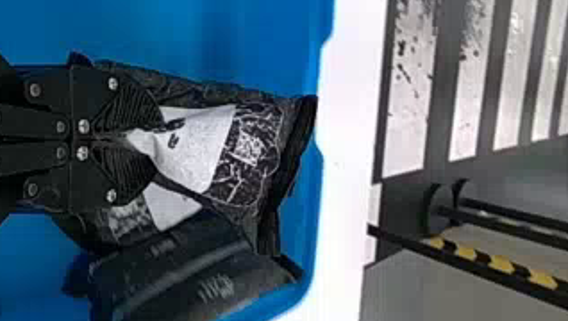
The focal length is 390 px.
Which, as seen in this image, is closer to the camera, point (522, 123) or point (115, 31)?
point (115, 31)

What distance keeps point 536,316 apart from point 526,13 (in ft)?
7.150

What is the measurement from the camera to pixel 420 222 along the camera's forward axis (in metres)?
2.286

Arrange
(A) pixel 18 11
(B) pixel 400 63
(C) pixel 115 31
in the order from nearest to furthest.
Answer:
(A) pixel 18 11 → (C) pixel 115 31 → (B) pixel 400 63

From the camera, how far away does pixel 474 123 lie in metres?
2.566

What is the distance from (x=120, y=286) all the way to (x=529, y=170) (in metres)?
4.174

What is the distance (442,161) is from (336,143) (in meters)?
2.114

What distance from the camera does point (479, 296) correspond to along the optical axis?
219.3 centimetres

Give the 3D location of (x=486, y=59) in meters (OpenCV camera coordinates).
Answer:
(1.347, -0.674, 2.531)

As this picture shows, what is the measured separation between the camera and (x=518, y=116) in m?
3.172

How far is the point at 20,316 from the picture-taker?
0.231 metres

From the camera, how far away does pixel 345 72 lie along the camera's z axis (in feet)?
1.341

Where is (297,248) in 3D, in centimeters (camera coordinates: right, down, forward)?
(1.0, 6.8, 30.2)

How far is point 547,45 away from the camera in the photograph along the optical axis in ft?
11.032

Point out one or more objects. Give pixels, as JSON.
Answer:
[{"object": "packet", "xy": [200, 145]}]

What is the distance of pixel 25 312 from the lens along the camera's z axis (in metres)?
0.234

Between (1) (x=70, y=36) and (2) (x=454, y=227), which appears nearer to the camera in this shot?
(1) (x=70, y=36)

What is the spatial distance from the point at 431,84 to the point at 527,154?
203.0cm
